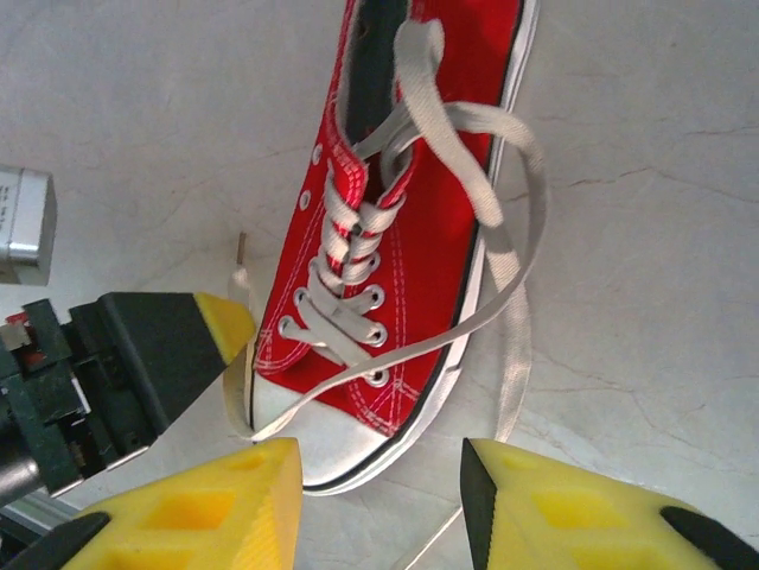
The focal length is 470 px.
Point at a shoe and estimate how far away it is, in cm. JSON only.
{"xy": [370, 320], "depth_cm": 19.2}
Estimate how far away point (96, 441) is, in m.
0.168
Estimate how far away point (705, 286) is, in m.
0.170
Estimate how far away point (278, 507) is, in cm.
7.5
